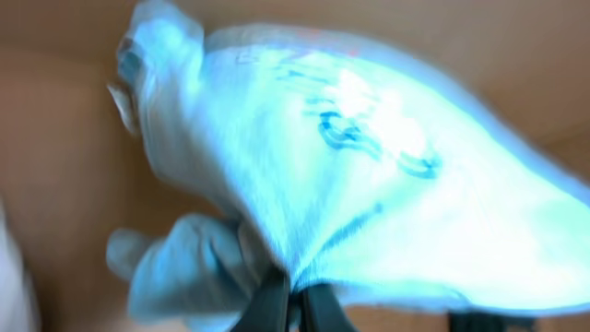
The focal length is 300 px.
Operator: Now determine: pixel (534, 154) or pixel (138, 231), which is farther from the camera?
Robot: pixel (534, 154)
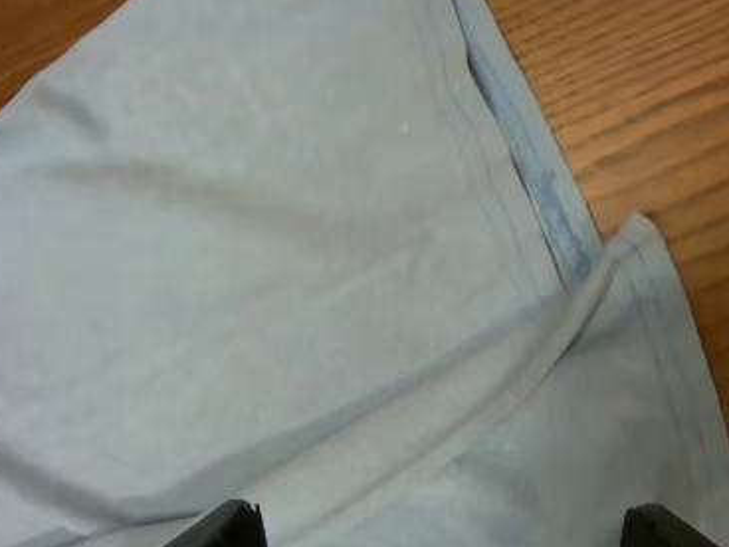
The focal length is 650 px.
Operator: Now determine: pixel (94, 500) or pixel (428, 351), which is farther from the camera?
Robot: pixel (94, 500)
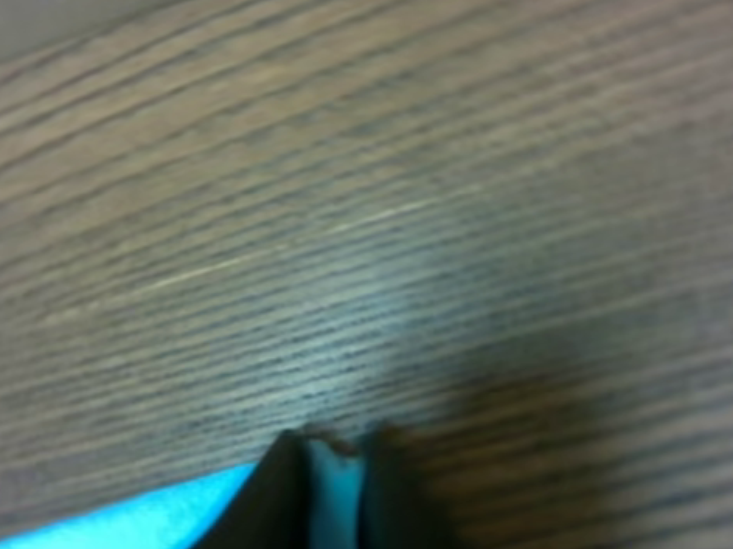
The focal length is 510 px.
Operator: Now determine: pixel (204, 113) or pixel (528, 476), which is farther from the camera?
Robot: pixel (204, 113)
